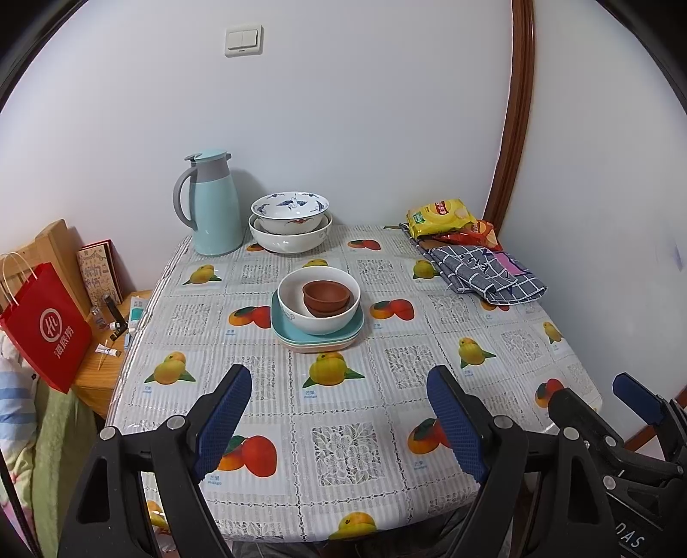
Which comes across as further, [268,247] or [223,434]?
[268,247]

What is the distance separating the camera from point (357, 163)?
0.644m

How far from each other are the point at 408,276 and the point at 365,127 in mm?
406

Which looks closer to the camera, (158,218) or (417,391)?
(417,391)

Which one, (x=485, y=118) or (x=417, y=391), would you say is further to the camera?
(x=485, y=118)

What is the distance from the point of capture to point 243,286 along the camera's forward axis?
1.626 ft

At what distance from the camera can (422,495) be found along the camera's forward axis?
0.775ft

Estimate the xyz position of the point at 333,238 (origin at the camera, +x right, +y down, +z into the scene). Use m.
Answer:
(-0.014, -0.155, 0.668)

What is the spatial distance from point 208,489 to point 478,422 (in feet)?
1.002

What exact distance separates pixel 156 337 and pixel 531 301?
2.651 feet

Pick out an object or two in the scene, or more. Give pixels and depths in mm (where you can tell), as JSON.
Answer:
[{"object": "checked cloth", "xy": [485, 270]}, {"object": "larger white bowl", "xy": [291, 238], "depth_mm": 527}, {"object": "fruit-print tablecloth", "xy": [344, 447], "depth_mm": 285}, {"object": "red paper bag", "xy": [45, 320]}, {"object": "table", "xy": [507, 369], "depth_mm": 382}, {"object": "blue-patterned bowl", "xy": [290, 210], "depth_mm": 653}]

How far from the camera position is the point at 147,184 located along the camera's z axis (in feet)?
1.761

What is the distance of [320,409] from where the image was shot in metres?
0.322

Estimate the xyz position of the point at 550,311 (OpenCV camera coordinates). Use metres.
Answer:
(0.627, 0.038, 0.599)

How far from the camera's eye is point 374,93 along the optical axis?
1.707 ft

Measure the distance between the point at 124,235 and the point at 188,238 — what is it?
0.251m

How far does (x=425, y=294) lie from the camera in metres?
0.522

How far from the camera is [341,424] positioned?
0.309 meters
